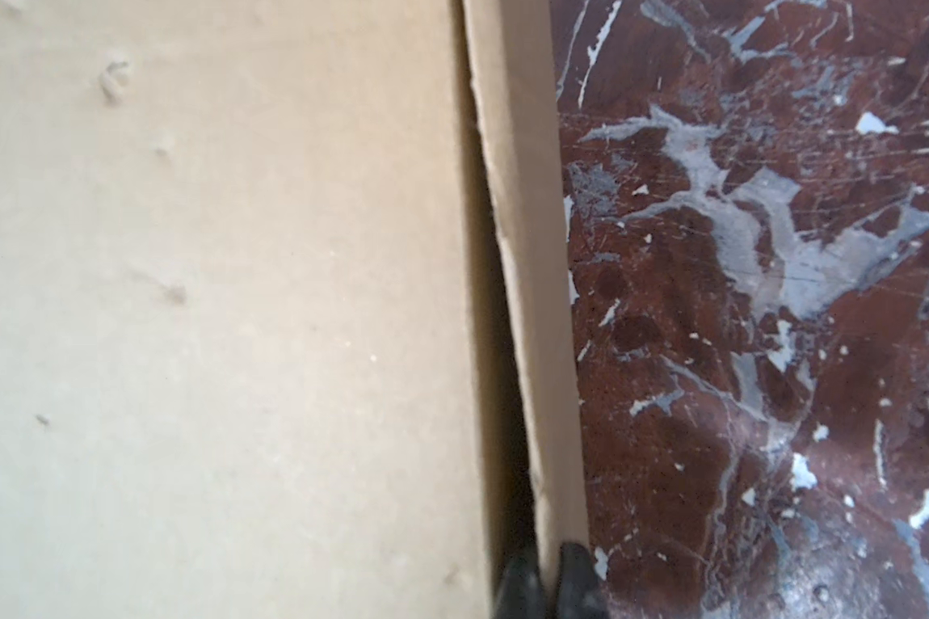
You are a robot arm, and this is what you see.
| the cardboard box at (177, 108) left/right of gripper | Left |
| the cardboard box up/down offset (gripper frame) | Up 0.068 meters |
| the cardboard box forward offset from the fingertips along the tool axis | 0.026 meters |
